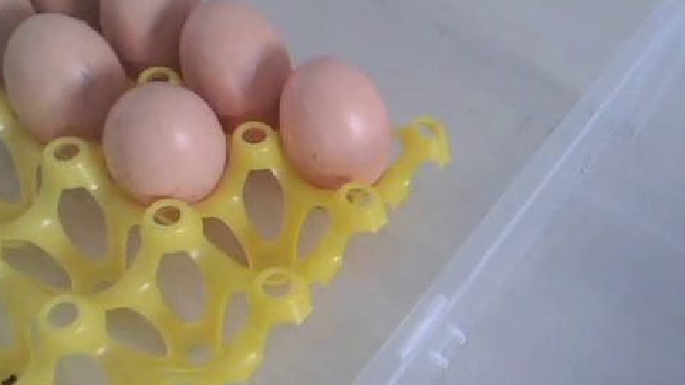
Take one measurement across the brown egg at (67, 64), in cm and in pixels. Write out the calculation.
True span ~ 4.5 cm
Opposite edges: (31, 131), (89, 25)
Apparent span = sqrt((89 - 31)**2 + (131 - 25)**2) = 121 px
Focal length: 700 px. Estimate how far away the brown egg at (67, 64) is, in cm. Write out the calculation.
Distance from the camera = focal length * true span / apparent span = 700 * 4.5 / 121 = 26.0 cm
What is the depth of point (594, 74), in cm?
37.0
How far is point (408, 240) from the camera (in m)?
0.308
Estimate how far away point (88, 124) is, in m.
0.263
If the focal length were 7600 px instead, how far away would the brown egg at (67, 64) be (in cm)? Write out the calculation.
Distance from the camera = focal length * true span / apparent span = 7600 * 4.5 / 121 = 282.6 cm
